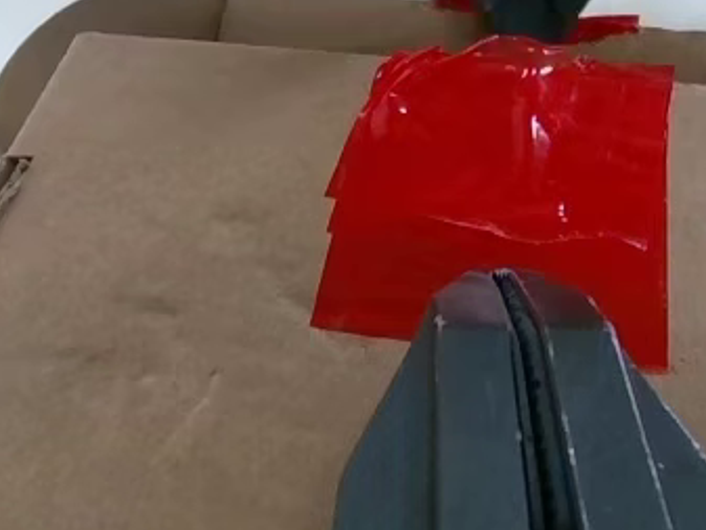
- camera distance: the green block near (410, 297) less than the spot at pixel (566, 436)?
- Not in the image.
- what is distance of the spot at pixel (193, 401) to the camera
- About 0.104 metres.
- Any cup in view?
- No.
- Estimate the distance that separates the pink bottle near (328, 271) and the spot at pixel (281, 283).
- Can't see any pink bottle.
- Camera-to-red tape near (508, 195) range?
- About 0.109 metres.
